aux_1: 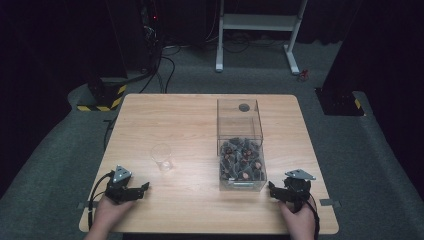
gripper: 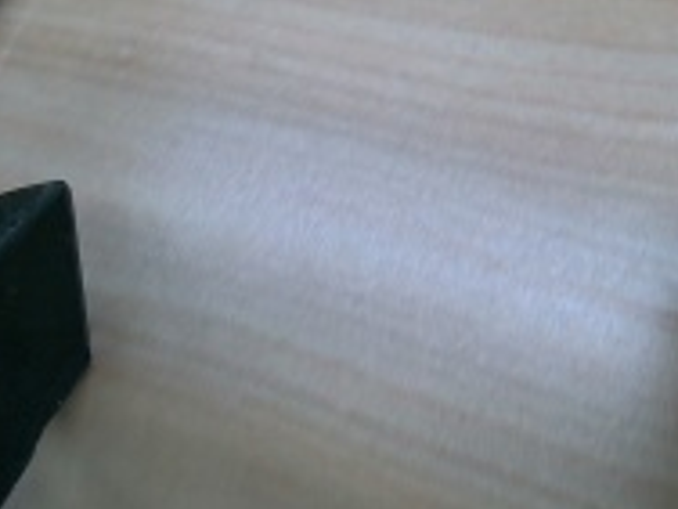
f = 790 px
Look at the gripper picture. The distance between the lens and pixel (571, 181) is 10.8 centimetres.
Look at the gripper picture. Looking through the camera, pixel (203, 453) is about 9.4 centimetres away.
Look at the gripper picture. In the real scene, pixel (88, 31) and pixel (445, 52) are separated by 5.5 centimetres, point to point.
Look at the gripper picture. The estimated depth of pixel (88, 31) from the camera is 11.8 centimetres.
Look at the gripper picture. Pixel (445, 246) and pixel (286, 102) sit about 3.1 centimetres from each other.
